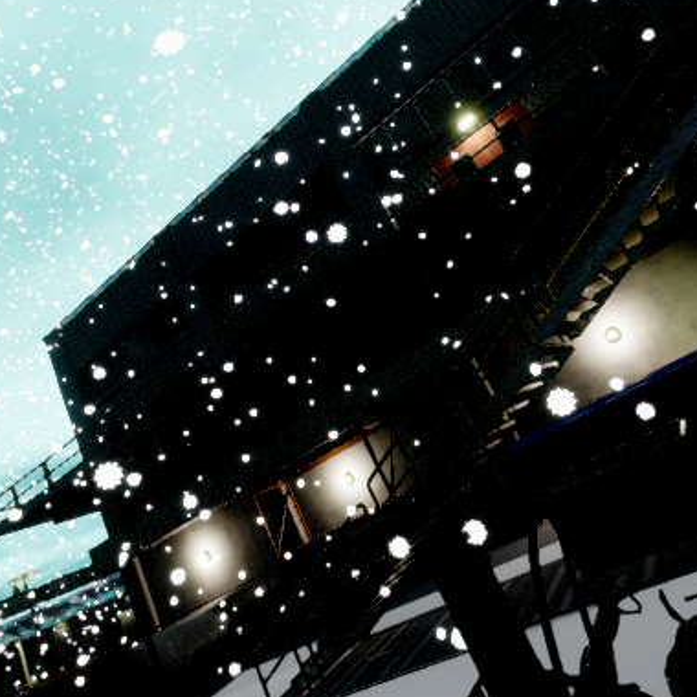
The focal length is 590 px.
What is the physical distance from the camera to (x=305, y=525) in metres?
19.9

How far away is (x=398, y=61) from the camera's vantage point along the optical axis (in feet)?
58.8

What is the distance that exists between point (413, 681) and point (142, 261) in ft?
64.7

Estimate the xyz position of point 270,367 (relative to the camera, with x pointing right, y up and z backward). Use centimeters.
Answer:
(-271, -58, -2040)

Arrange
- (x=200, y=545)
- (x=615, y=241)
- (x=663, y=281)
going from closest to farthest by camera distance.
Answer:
(x=615, y=241) < (x=663, y=281) < (x=200, y=545)

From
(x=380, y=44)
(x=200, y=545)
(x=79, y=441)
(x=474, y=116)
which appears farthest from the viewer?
(x=79, y=441)

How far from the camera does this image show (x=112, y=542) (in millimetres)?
22821

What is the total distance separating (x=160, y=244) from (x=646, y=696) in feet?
72.1

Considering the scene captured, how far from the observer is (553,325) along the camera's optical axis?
331 inches

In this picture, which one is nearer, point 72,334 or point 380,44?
point 380,44

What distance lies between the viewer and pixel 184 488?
2282 centimetres

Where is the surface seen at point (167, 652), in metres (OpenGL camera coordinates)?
(-4.63, -7.66, -15.79)

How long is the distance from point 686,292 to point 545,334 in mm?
8110

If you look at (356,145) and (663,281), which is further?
(356,145)

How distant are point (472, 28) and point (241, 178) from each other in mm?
9449

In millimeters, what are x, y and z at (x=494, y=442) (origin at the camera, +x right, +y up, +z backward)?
(2754, -1739, -11291)

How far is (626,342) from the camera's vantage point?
15044 millimetres

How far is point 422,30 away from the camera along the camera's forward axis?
17492 millimetres

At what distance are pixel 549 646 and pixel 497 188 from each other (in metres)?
13.0

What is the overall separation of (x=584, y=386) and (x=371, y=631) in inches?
316

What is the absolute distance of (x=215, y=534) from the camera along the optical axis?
2207 cm

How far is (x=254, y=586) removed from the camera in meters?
19.4

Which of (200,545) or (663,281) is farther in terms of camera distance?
(200,545)
